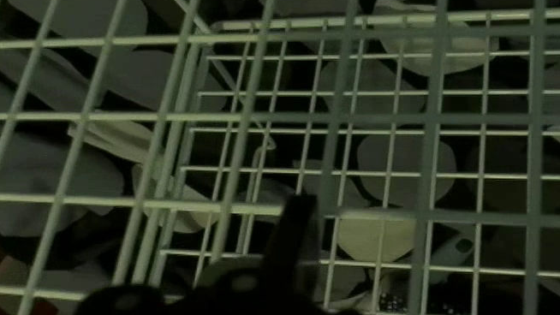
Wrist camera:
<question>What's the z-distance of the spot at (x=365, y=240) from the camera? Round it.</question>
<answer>Around 24 inches.</answer>
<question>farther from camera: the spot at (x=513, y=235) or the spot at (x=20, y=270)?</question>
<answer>The spot at (x=20, y=270).</answer>
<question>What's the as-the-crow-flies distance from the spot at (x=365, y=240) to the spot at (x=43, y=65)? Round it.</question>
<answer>Around 13 inches.</answer>
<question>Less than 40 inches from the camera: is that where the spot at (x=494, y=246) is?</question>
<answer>Yes.</answer>
